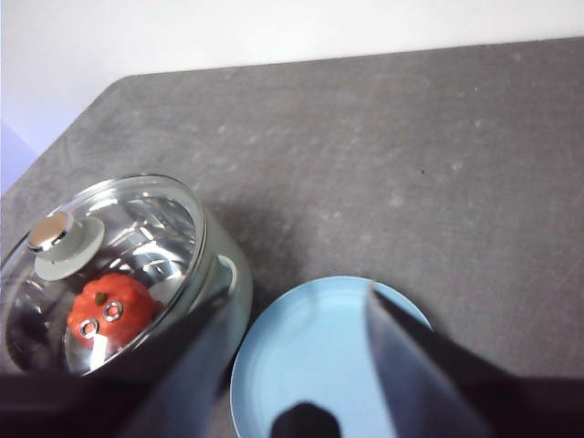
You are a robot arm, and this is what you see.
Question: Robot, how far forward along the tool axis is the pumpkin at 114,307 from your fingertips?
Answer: 8.2in.

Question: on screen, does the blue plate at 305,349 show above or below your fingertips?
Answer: Below.

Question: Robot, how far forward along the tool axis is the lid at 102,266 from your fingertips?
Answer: 12.4in.

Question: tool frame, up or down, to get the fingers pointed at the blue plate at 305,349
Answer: Down.

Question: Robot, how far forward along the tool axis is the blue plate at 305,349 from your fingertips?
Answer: 9.0in.

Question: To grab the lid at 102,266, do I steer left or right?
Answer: Left.

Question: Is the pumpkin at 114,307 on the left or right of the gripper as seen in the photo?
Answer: Left.

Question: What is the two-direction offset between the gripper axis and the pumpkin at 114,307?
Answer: Left 6.6in / down 5.6in.

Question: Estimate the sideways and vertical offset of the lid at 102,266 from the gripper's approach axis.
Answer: Left 9.0in / down 6.1in.

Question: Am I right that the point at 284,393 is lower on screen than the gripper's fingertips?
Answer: Yes.

